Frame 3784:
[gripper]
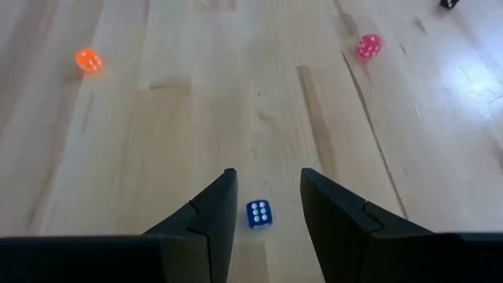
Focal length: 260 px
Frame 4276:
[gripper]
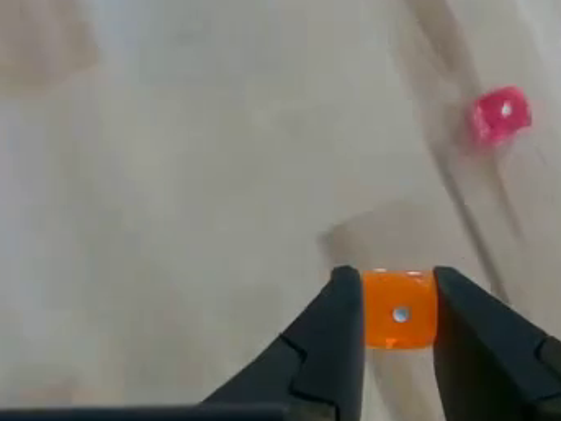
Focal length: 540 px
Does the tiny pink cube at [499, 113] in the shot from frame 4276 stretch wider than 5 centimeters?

no

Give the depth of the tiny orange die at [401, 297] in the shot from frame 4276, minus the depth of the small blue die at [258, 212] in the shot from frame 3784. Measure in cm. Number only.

-5.0

